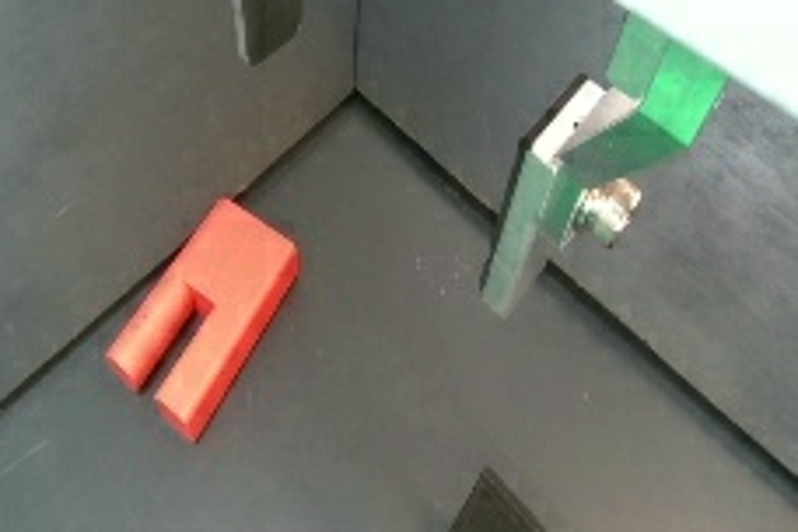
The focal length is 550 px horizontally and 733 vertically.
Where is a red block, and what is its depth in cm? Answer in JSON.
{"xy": [236, 271], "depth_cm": 32.0}
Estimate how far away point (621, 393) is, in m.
0.310
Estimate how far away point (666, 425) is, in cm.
30.1
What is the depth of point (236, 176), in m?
0.366
